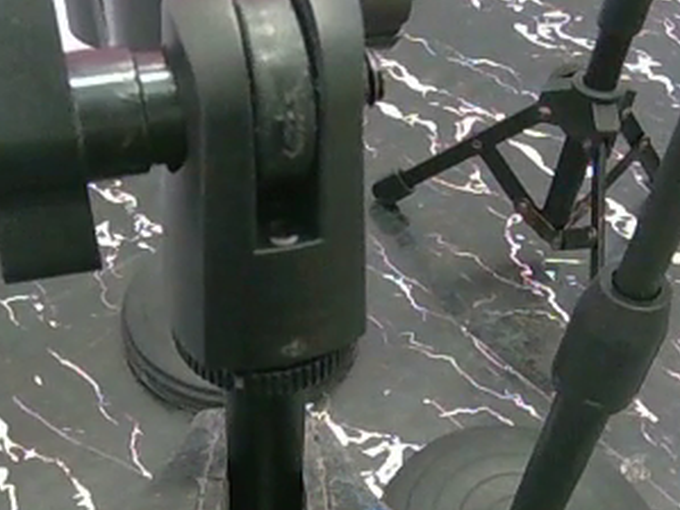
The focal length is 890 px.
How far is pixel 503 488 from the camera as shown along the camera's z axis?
13.30 inches

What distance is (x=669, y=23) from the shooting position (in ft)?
2.10

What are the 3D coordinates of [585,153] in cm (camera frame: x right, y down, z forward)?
(10.8, -4.4, 40.5)

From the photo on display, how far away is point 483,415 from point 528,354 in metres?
0.04

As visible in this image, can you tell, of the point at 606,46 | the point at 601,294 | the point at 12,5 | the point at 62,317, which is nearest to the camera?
the point at 12,5

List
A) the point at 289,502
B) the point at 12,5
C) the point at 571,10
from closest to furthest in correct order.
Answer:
the point at 12,5, the point at 289,502, the point at 571,10

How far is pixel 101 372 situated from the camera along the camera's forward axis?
1.267 feet

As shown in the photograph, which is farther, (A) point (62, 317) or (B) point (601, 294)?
(A) point (62, 317)

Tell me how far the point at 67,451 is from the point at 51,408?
0.02 metres

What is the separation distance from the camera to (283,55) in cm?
7.4

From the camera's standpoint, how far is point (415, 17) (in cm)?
62.9

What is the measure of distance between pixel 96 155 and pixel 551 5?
62.4cm

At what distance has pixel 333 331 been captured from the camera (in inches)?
3.47

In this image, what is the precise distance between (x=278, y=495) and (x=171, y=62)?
58mm

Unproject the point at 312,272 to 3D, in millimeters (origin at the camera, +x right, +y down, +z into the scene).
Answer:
(-3, 2, 83)

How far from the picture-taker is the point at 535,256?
0.46 metres

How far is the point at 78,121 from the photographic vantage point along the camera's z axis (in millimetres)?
71

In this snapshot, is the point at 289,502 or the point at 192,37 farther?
the point at 289,502

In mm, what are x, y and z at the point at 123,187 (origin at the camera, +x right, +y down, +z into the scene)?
(-117, -36, 479)

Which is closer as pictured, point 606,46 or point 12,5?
point 12,5

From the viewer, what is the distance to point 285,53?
2.92 inches

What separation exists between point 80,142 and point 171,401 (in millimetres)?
317

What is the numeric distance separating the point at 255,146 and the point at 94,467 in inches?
12.02
